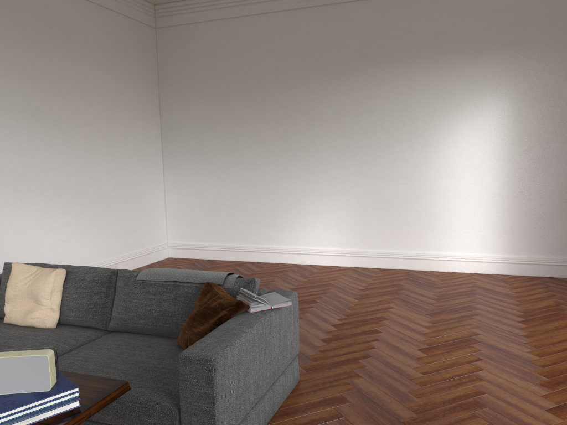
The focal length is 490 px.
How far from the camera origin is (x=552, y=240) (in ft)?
20.2

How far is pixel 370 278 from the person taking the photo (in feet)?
20.8

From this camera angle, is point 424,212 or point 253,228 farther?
point 253,228

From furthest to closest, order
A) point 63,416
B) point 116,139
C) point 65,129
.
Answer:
point 116,139 → point 65,129 → point 63,416

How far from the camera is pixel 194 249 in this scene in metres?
7.93

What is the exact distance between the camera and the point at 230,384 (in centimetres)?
242

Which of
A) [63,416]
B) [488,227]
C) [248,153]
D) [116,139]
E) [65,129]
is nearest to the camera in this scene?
[63,416]

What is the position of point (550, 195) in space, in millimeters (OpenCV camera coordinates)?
(3312, -350, 6099)

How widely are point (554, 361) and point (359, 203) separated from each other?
3645mm

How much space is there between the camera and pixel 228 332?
2.58 m

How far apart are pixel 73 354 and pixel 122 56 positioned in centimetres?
517

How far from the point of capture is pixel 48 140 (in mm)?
5769

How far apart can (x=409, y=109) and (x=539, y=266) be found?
261 cm

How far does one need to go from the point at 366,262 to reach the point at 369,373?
3.53m

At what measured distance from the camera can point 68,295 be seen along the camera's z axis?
3617mm

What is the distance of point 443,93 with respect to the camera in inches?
251

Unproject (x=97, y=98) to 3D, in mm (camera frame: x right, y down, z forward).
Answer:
(-2474, -1653, 6517)

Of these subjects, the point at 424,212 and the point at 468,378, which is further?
the point at 424,212

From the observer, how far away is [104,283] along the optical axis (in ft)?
11.7

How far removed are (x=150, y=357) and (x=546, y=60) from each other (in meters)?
5.69

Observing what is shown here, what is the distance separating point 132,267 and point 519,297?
5170 mm

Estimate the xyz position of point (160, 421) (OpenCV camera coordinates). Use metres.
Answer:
(-0.60, 0.96, 2.39)

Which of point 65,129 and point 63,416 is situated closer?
point 63,416
